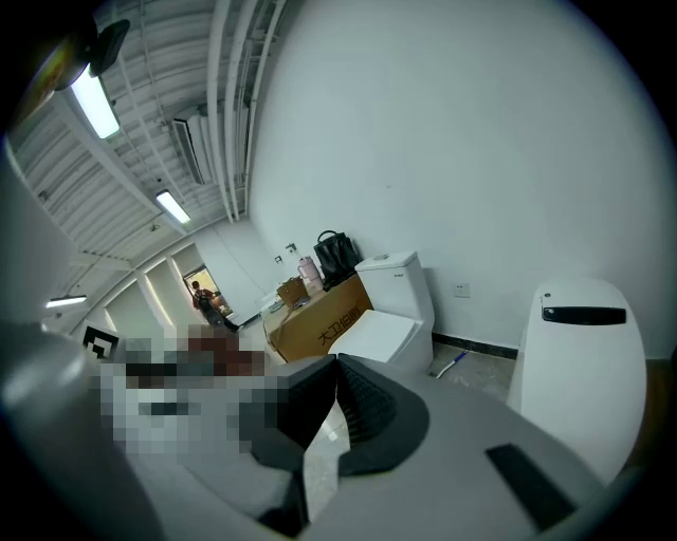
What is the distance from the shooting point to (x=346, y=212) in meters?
1.066

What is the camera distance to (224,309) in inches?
135.93

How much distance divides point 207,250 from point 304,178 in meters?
3.663

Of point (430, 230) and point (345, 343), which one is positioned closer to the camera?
point (430, 230)

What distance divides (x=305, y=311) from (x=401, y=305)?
1.730 ft

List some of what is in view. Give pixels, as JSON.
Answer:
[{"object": "toilet", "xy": [582, 359]}]

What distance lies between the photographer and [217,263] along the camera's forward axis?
341.4 cm

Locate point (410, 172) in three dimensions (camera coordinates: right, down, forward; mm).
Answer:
(317, -454, 604)

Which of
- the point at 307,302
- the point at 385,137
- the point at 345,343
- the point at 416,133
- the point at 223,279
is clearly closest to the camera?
the point at 416,133

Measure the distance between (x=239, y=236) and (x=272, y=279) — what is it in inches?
55.63

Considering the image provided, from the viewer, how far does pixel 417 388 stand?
0.062m

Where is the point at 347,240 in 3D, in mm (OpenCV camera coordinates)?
(57, -240, 1097)

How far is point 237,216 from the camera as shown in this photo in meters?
3.373

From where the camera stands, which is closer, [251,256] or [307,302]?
[307,302]

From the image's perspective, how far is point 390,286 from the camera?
0.779 m

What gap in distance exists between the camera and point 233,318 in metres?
3.510

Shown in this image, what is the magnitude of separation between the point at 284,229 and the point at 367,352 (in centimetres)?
202.3

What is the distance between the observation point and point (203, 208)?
2.712 metres
